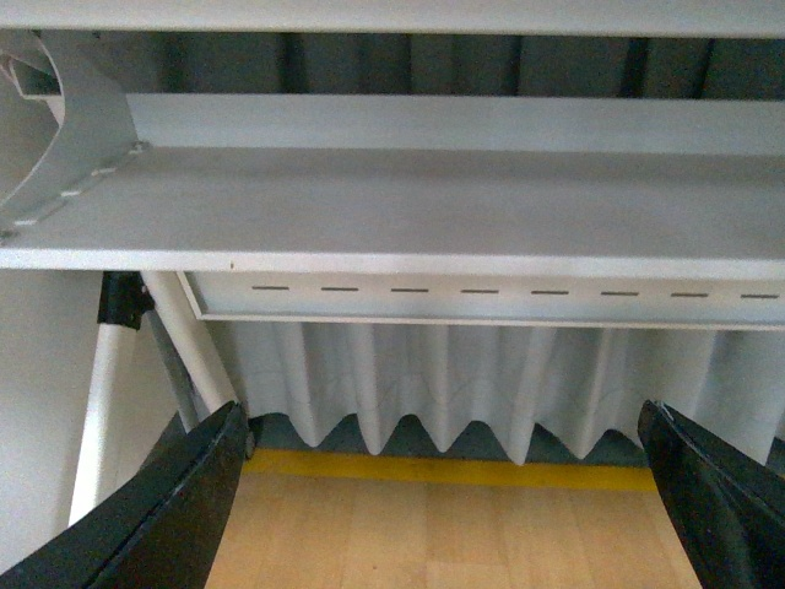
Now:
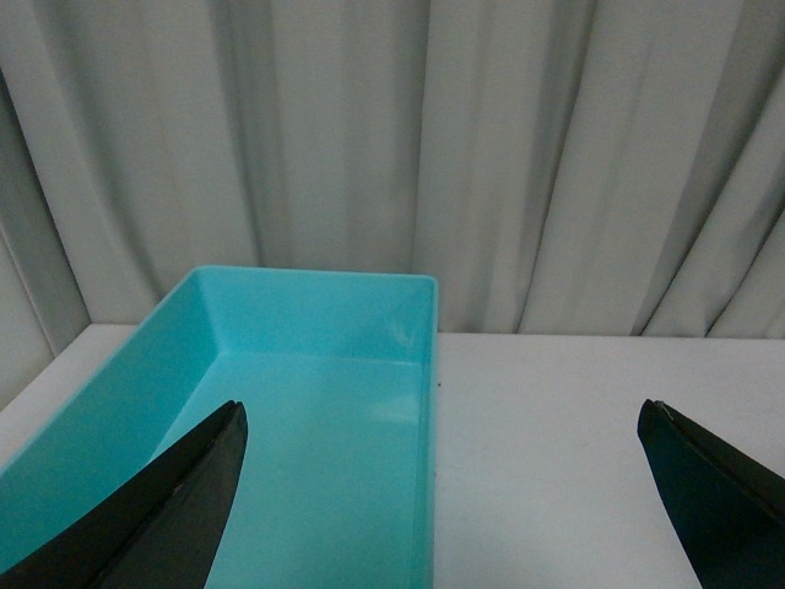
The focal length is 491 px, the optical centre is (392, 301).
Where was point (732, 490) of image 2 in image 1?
on the gripper
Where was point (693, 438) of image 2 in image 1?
on the gripper
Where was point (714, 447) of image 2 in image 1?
on the gripper
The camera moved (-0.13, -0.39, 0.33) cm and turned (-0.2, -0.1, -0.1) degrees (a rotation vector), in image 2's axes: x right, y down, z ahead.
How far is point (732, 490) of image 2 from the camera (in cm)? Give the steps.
In image 1: it moves with the camera, so can't triangulate
Depth ≈ 7.7 cm
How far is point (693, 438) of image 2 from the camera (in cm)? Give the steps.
In image 1: it moves with the camera, so can't triangulate
Depth ≈ 8.6 cm
